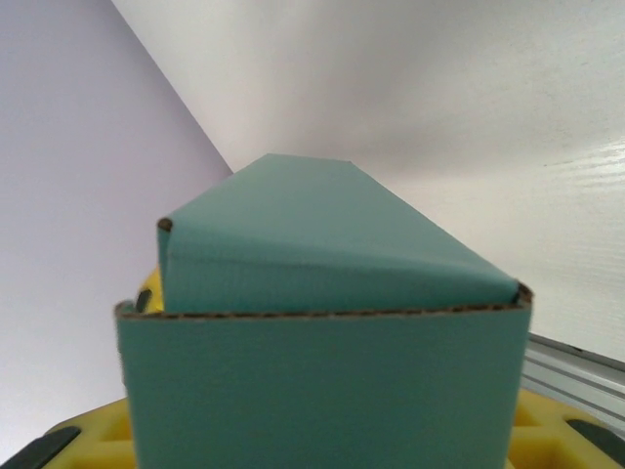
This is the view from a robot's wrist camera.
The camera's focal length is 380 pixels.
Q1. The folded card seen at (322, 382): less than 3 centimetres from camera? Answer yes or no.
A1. no

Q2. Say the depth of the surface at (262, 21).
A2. It's 31.1 centimetres away.

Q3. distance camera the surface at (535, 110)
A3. 17.7 centimetres or so.

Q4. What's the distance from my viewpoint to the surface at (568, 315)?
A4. Close to 24.5 centimetres.

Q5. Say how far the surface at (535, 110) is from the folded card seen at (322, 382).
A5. Straight line: 18.2 centimetres.

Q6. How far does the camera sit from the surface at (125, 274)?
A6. 67.9 centimetres or so.

